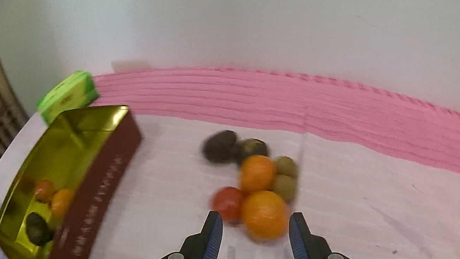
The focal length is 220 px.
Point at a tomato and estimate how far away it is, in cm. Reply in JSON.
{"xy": [227, 200], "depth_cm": 17.4}
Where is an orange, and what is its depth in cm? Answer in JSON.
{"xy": [264, 209], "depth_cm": 15.8}
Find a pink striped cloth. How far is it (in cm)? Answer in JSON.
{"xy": [396, 125], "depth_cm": 26.4}
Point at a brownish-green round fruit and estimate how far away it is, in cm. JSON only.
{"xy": [283, 186], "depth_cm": 18.7}
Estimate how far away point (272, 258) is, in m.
0.165
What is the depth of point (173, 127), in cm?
27.0
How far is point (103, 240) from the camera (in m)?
0.170
